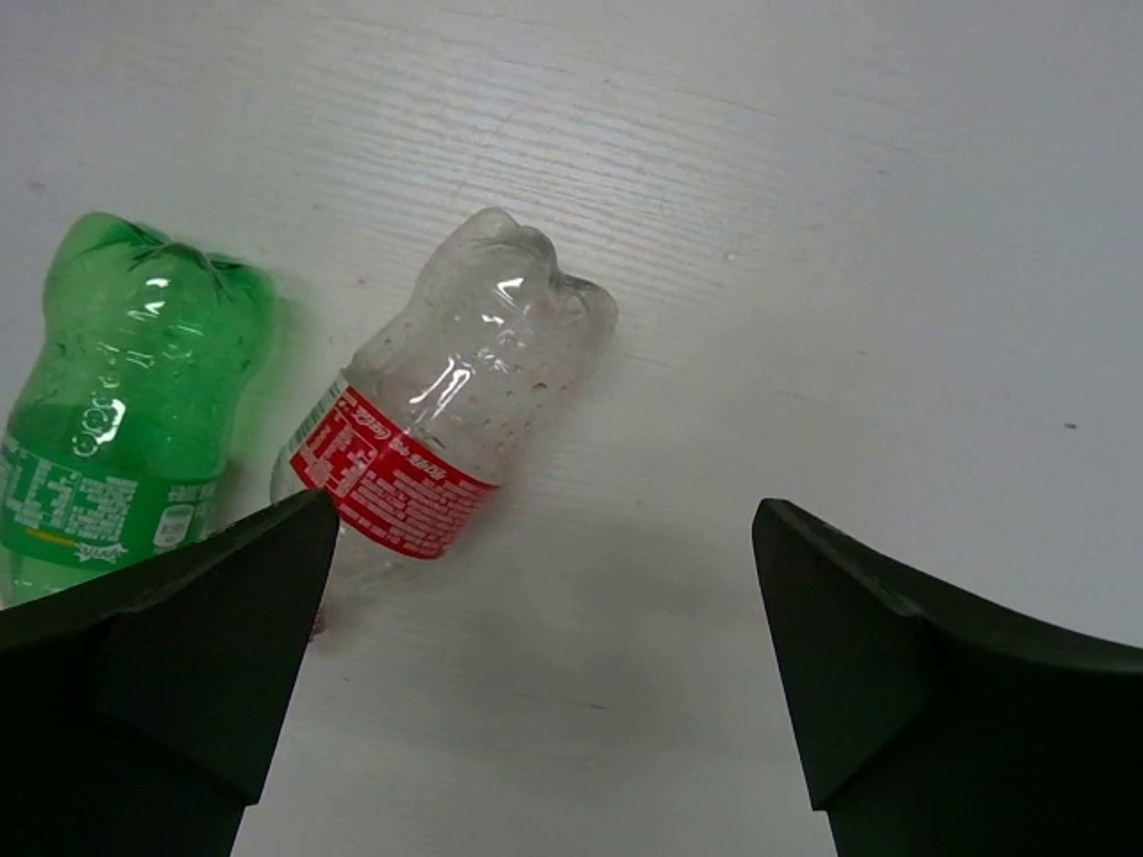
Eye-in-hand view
To carry the red label at pixel (393, 479) over to the green bottle at pixel (116, 420), should the arm head toward the right side of the frame?
Answer: no
After a left-right flip of the image, is the green bottle at pixel (116, 420) to the right or left of the red label at pixel (393, 479)?
Answer: right
